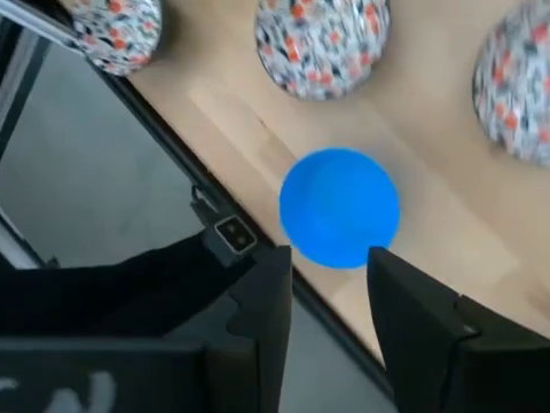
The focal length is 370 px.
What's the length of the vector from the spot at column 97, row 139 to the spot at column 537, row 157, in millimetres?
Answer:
1767 mm
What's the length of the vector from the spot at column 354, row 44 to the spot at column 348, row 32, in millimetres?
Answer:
13 mm
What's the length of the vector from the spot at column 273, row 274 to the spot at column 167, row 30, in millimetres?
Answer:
450 mm
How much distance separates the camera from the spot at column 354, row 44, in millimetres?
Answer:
349 mm
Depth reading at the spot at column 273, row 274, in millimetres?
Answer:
82 mm
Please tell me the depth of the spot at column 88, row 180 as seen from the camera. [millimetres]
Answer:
1799 mm
